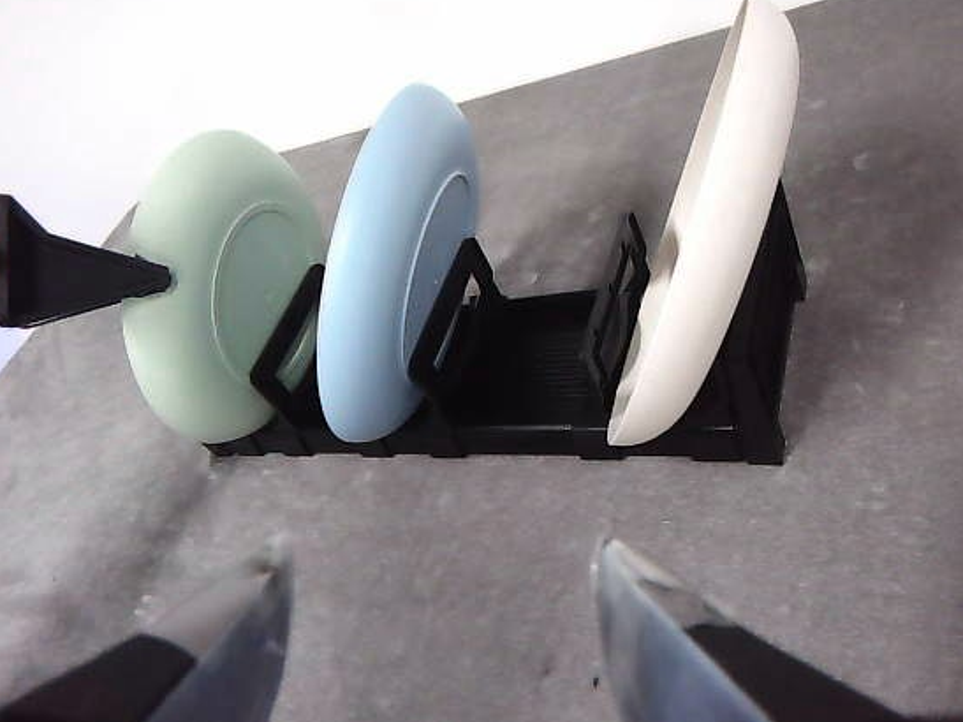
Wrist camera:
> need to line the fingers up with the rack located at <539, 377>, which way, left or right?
right
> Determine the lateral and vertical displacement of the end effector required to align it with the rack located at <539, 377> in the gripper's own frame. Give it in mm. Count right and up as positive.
[57, -83]
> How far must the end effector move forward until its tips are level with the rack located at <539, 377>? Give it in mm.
335
